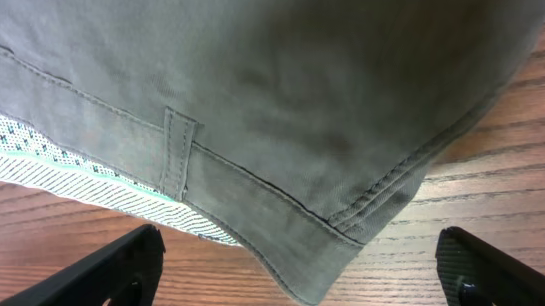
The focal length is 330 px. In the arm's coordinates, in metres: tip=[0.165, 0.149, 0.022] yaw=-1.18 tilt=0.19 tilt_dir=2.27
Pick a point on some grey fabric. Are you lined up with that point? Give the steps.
Grey fabric: pixel (336, 54)
Where the gripper would land: (310, 195)
Gap right in the image: about 0.006 m
Gap up in the image: about 0.047 m
Image right, in the arm's axes = (cos(yaw), sin(yaw)) = (cos(-1.18), sin(-1.18)) = (0.381, -0.925)
Image up, in the arm's axes = (-sin(yaw), cos(yaw)) = (0.925, 0.381)
Move = gap right * image right + gap up * image up = 0.006 * (0.381, -0.925) + 0.047 * (0.925, 0.381) = (0.046, 0.012) m
Target = tip + move = (0.165, 0.149) + (0.046, 0.012) = (0.211, 0.161) m
Length of the move = sqrt(0.046^2 + 0.012^2) = 0.048 m
Lined up (within 0.02 m)? 0.048 >= 0.02, so no
